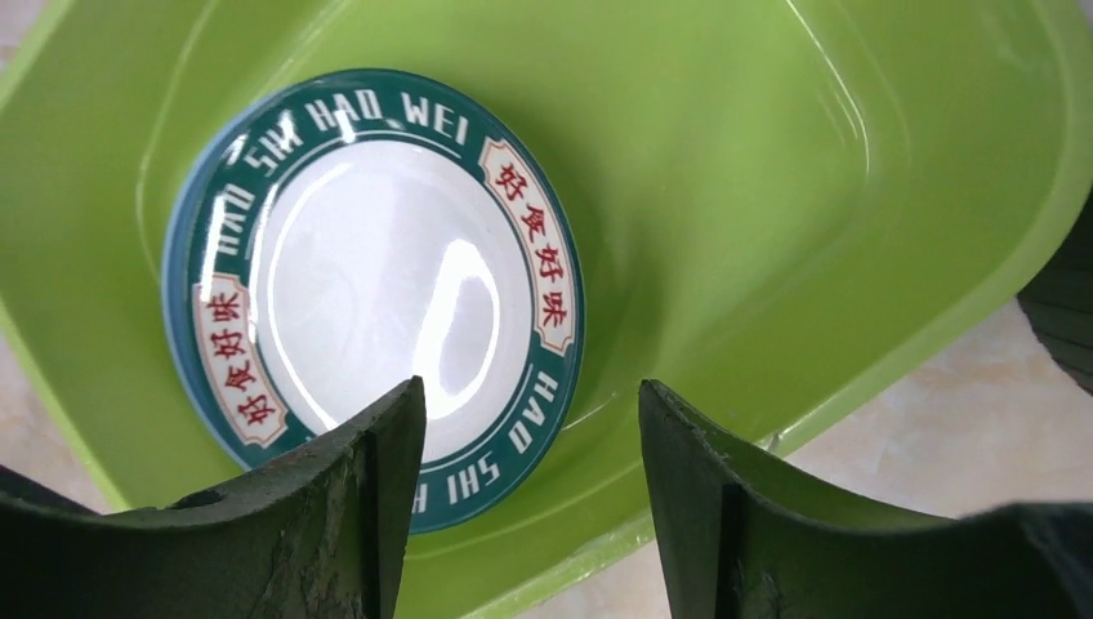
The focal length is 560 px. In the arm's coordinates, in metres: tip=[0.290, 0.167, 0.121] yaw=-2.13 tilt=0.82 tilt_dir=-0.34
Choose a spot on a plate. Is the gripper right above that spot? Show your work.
Plate: pixel (370, 257)
Where the gripper would land: (573, 355)
Gap right in the picture ≈ -0.100 m
Gap up in the picture ≈ 0.039 m
Picture right, in the arm's axes = (cos(yaw), sin(yaw)) = (cos(-2.13), sin(-2.13)) = (-0.531, -0.848)
Picture up, in the arm's axes = (-sin(yaw), cos(yaw)) = (0.848, -0.531)
Move = gap right * picture right + gap up * picture up = -0.100 * (-0.531, -0.848) + 0.039 * (0.848, -0.531) = (0.086, 0.064) m
Goal = tip + move = (0.290, 0.167) + (0.086, 0.064) = (0.376, 0.231) m
Length of the move = sqrt(0.086^2 + 0.064^2) = 0.107 m
Lined up (within 0.02 m)? 0.107 >= 0.02, so no
